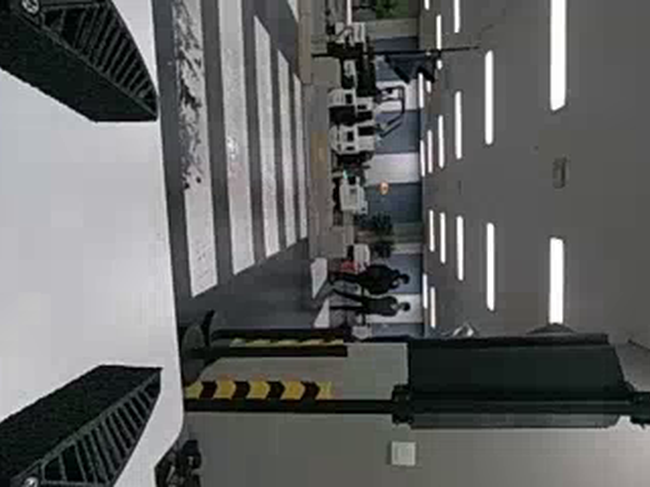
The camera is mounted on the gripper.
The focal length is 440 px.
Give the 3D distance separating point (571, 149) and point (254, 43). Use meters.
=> 2.908 m.
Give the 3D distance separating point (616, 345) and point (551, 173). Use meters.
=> 1.880 m.
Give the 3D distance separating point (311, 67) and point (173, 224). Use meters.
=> 4.932 m.
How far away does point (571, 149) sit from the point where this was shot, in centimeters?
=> 369.7 cm.
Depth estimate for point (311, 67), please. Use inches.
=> 257.2 in.
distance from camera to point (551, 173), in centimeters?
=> 413.3 cm.
